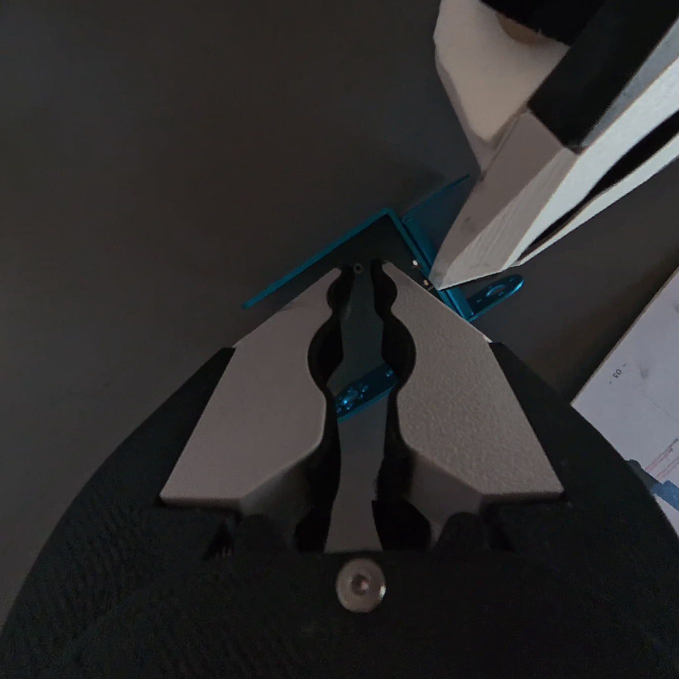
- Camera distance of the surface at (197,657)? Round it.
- Around 0.05m
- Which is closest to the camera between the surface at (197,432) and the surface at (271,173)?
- The surface at (197,432)
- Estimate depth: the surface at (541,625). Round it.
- Around 0.05m
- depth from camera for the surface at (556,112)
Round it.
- Around 0.07m
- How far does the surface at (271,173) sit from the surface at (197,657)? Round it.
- Around 0.14m
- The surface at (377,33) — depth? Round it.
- Around 0.13m
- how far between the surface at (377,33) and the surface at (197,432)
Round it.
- Around 0.14m
